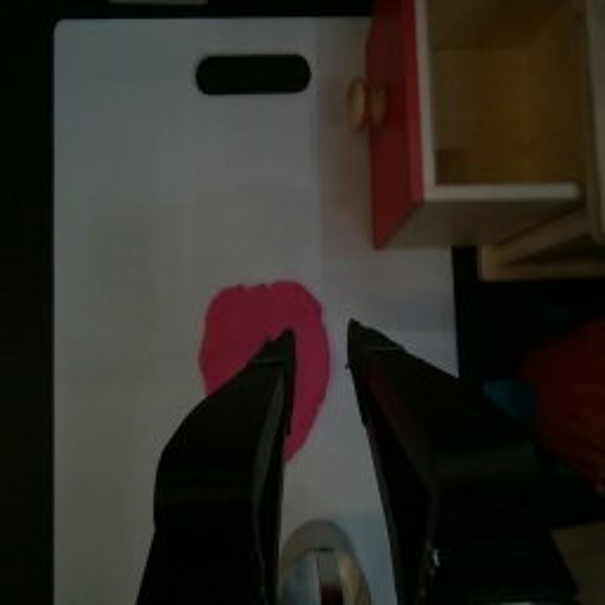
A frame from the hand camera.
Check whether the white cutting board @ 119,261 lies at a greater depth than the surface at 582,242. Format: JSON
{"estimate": true}
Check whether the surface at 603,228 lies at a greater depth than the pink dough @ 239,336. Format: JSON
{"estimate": false}
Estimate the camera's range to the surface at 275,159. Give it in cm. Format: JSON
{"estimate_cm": 29.6}
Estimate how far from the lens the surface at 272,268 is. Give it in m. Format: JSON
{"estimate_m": 0.289}
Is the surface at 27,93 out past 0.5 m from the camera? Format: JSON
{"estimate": false}
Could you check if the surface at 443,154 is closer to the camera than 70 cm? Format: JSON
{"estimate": true}
